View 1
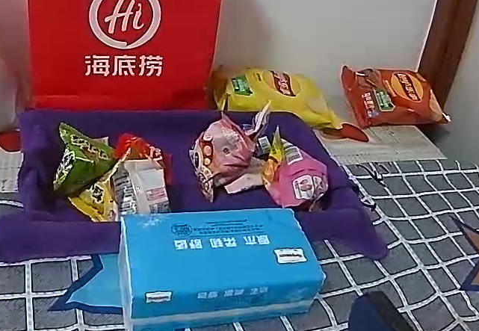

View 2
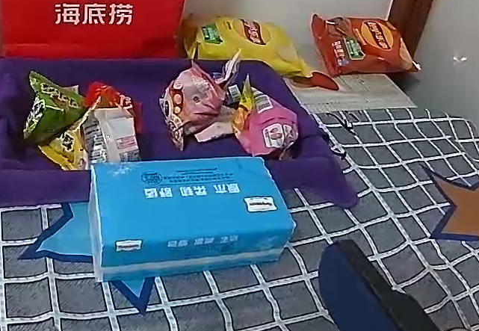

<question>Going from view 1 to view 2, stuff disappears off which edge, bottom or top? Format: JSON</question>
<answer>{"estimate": "top"}</answer>
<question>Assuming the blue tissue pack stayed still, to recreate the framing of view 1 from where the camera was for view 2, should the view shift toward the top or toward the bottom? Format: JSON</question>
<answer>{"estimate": "toward the top"}</answer>
